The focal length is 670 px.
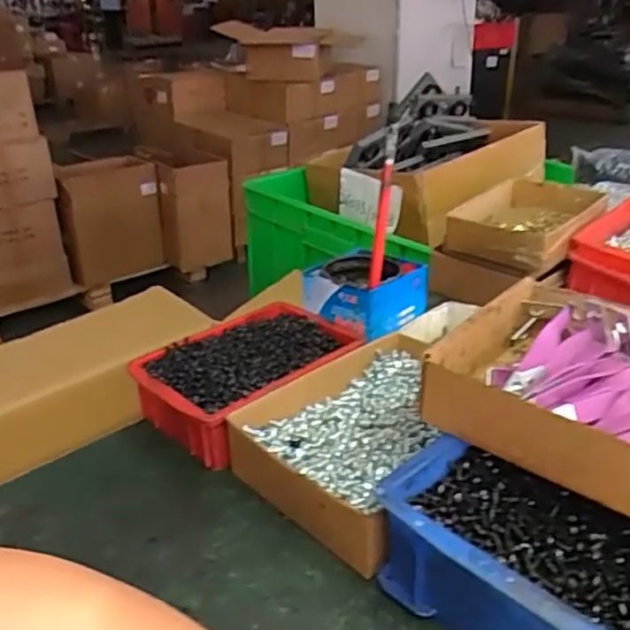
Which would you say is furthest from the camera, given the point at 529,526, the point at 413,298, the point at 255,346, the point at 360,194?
the point at 360,194

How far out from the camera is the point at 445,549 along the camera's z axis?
38.0cm

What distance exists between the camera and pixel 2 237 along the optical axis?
2519 mm

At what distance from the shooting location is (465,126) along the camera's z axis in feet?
4.576

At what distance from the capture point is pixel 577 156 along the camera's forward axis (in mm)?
1104

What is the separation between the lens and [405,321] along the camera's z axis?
0.691m

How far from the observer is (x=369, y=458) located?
0.535m

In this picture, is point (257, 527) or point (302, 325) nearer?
point (257, 527)

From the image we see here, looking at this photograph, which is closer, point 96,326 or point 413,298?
point 413,298

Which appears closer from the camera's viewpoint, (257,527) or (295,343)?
(257,527)

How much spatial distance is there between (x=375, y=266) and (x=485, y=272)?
0.625 ft

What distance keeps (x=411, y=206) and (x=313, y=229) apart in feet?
0.605

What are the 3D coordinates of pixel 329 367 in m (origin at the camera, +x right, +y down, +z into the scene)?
(0.013, 0.048, 0.615)

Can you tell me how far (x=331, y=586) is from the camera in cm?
45.9

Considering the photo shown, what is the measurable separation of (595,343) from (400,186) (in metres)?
0.698

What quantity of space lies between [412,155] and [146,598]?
1.200 m

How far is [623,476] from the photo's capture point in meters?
0.384

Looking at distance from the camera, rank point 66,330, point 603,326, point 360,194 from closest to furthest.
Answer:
point 603,326 < point 66,330 < point 360,194

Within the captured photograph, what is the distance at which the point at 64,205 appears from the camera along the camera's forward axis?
8.535ft

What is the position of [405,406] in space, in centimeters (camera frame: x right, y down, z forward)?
(8.1, 8.2, 59.7)

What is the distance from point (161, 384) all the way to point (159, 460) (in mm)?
67

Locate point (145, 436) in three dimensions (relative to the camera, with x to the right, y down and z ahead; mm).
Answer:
(-154, 110, 607)

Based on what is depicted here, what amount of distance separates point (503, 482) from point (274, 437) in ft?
0.616
